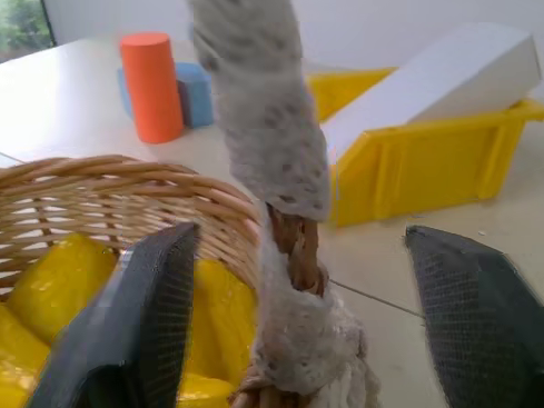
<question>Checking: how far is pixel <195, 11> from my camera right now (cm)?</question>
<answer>It's 6.8 cm away.</answer>
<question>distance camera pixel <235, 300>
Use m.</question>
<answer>Its depth is about 0.190 m.</answer>
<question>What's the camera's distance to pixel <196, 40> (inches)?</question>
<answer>Close to 2.8 in.</answer>
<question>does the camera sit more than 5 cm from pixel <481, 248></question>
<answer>Yes.</answer>
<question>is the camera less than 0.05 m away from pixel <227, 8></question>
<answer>No.</answer>
